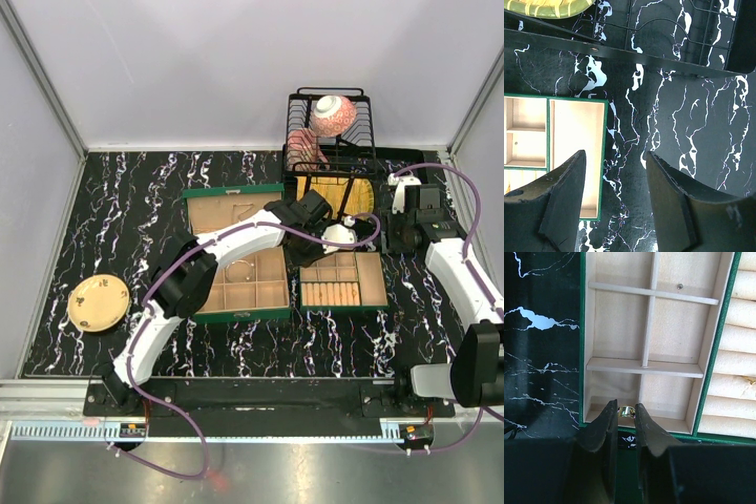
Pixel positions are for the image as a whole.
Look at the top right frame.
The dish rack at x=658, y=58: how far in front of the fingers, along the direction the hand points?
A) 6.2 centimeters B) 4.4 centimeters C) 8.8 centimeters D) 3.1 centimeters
C) 8.8 centimeters
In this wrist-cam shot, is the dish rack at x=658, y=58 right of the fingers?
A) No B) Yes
B) Yes
